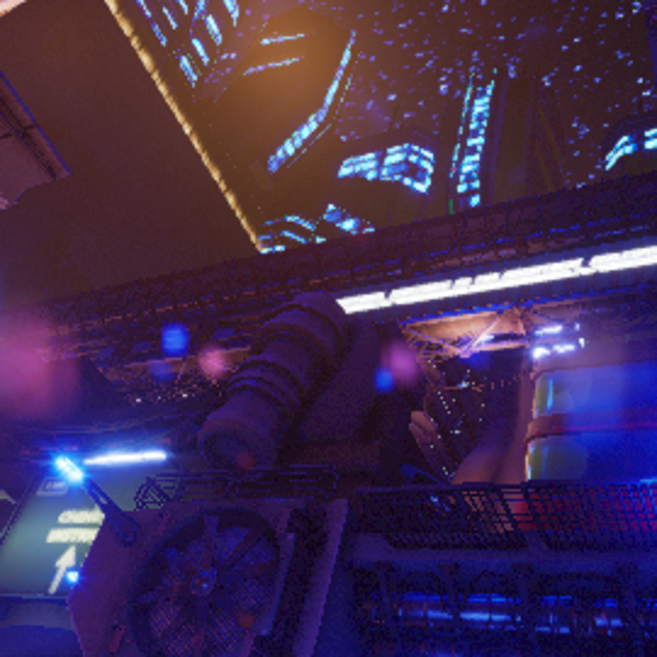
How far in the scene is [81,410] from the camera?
3938 cm

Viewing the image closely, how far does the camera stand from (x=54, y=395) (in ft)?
124

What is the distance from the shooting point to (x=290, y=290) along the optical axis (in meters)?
59.3

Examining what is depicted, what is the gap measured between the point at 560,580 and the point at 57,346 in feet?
196

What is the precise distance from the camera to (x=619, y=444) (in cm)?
4058

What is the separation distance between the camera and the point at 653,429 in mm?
40381

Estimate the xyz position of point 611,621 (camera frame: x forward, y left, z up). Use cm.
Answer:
(1512, -546, -574)

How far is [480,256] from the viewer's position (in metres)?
51.4

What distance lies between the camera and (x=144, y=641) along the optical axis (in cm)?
1654

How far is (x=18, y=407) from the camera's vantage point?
118ft

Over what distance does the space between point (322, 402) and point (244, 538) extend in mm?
10187

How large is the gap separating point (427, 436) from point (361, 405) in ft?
82.7

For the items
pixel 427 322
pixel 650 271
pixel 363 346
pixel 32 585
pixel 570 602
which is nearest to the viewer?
pixel 570 602

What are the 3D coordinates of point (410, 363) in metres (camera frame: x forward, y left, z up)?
(34.35, -3.49, -1.67)

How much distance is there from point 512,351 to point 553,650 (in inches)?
1878

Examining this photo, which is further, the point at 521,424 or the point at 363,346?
the point at 521,424

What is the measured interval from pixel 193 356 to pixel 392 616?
143 ft

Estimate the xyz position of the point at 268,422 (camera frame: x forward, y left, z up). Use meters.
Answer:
(24.91, 1.98, -3.10)

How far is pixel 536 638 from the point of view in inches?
618

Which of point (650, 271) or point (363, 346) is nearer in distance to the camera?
point (363, 346)

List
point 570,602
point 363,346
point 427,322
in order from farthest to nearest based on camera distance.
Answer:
point 427,322, point 363,346, point 570,602

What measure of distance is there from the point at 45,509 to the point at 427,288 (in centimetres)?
3055
